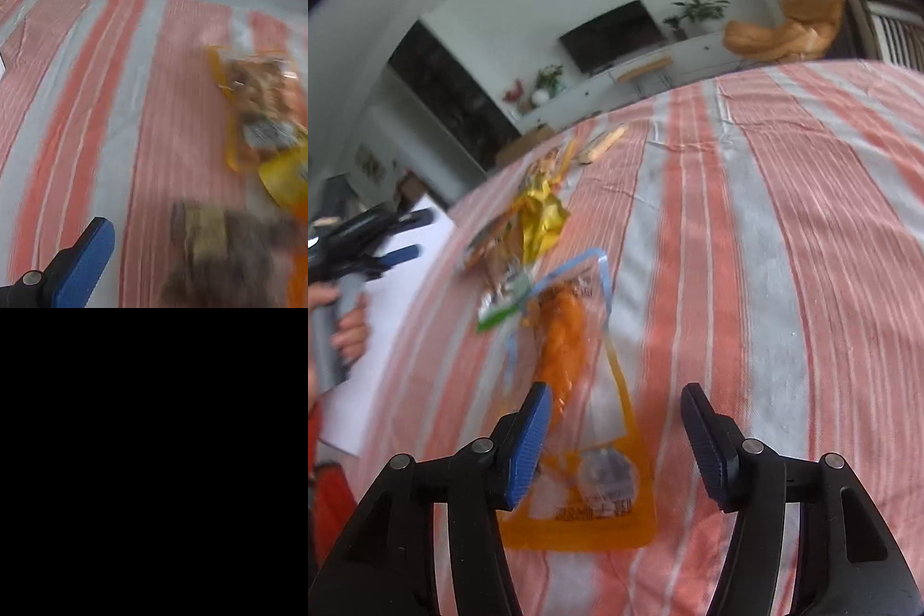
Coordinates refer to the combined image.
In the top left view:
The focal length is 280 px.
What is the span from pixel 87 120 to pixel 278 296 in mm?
193

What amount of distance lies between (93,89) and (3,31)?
179mm

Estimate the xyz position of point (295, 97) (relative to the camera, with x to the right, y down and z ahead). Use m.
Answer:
(0.136, -0.055, 0.236)

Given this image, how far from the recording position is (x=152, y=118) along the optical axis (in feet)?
0.736

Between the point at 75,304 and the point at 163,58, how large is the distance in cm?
24.0

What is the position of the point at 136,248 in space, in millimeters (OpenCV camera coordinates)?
(-13, 61, 172)

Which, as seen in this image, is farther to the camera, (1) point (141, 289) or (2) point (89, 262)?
(1) point (141, 289)

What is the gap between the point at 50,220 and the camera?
0.588ft

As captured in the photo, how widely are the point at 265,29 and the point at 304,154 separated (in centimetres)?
19.5

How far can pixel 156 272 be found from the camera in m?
0.164

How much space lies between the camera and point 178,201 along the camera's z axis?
0.188 metres

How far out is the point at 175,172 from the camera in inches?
7.86

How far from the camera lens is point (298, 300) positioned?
13.3cm

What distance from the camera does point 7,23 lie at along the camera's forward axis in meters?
0.298

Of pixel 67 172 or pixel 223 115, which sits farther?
pixel 223 115

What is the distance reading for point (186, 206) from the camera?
18.6cm

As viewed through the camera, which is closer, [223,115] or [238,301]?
[238,301]
